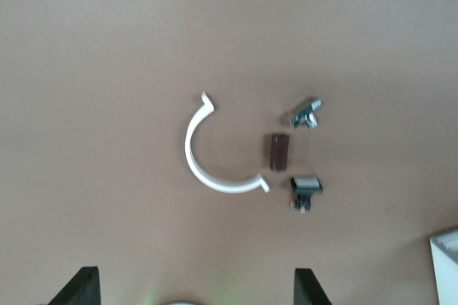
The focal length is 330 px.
1. Relative to the TCP, is the white curved clamp off to the right?
A: Yes B: No
A: Yes
2. From the fingertips, how far forward (along the gripper axis) is the white curved clamp?
A: 720 mm B: 416 mm C: 1248 mm
B: 416 mm
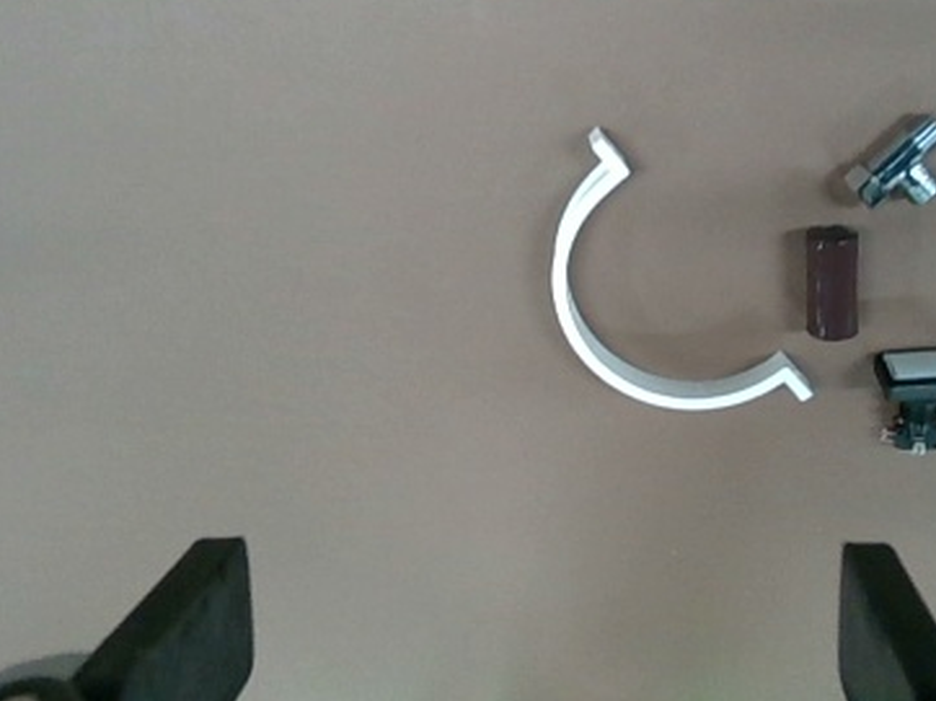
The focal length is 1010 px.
3. Relative to the TCP, is the white curved clamp at 665,391 off to the right?
A: No B: Yes
B: Yes
4. From the fingertips, how far forward (along the gripper axis) is the white curved clamp at 665,391?
A: 294 mm B: 880 mm C: 424 mm D: 611 mm
C: 424 mm
